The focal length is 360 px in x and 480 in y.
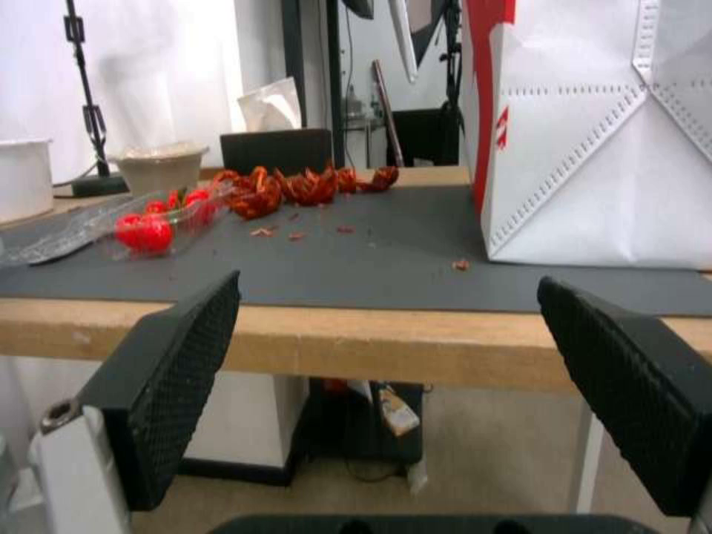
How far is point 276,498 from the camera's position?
1.144 meters

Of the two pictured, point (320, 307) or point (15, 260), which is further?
point (15, 260)

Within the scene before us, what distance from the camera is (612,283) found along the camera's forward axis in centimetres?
25.0

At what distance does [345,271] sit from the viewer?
0.998 ft

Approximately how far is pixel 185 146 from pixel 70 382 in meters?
1.065

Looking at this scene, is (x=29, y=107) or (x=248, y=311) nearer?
(x=248, y=311)

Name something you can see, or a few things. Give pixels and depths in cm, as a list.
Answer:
- mat [386,259]: 31.8 cm

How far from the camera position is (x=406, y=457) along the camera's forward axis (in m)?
1.143

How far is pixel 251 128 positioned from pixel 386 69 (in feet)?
7.049

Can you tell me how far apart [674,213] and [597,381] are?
0.235 meters

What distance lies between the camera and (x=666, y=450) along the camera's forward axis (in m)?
0.073

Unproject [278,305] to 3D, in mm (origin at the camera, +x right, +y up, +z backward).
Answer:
(-57, -20, -257)

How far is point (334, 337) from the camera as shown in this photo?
218mm

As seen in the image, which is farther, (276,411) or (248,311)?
(276,411)

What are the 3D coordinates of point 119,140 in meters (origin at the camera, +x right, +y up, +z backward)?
(-0.650, 0.261, -0.966)

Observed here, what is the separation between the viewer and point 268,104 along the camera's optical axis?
0.789 meters

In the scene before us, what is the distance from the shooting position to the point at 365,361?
0.217m

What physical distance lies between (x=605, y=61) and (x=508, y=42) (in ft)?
0.217
